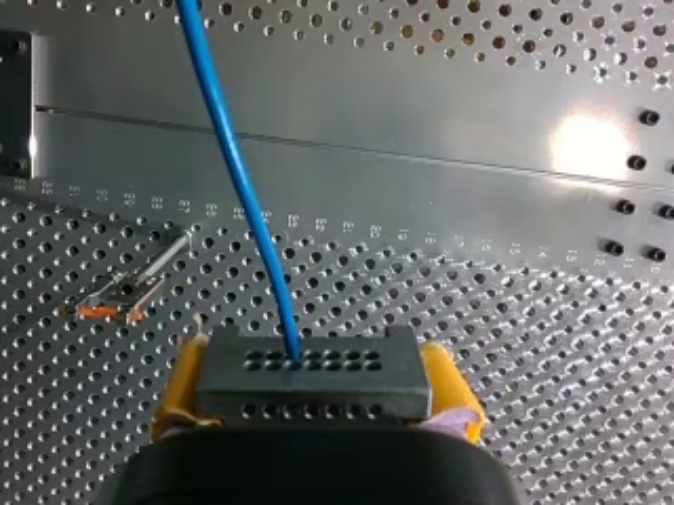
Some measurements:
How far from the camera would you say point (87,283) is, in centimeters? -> around 47.0 cm
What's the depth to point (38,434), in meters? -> around 0.503 m
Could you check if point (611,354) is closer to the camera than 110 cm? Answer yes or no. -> yes
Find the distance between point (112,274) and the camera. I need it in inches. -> around 18.5 in
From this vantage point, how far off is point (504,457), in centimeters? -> around 50.4 cm
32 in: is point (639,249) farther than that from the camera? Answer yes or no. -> no
